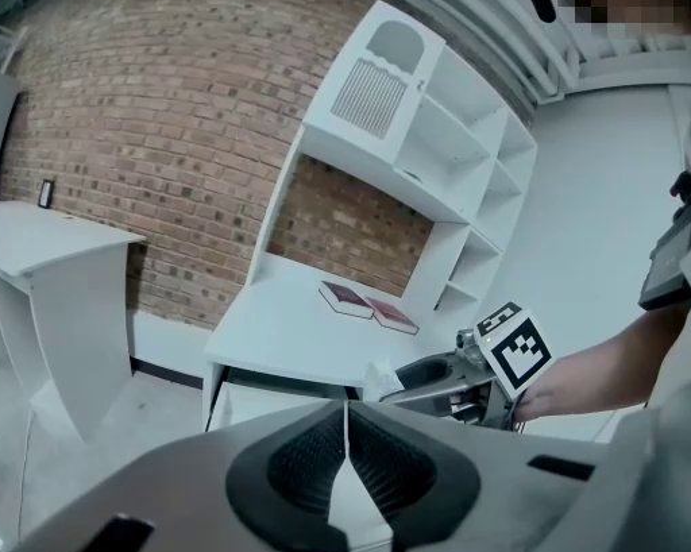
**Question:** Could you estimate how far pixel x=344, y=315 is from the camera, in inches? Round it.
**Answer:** Approximately 27 in.

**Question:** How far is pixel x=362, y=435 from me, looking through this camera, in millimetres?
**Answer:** Somewhere near 79 mm.

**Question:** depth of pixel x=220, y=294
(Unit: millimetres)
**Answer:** 869 mm or so.

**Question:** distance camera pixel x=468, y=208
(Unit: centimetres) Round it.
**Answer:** That's 78 cm.

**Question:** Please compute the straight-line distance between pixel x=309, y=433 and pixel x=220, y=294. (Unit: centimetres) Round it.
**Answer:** I get 99 cm.

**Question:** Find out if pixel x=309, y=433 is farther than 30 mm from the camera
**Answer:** yes

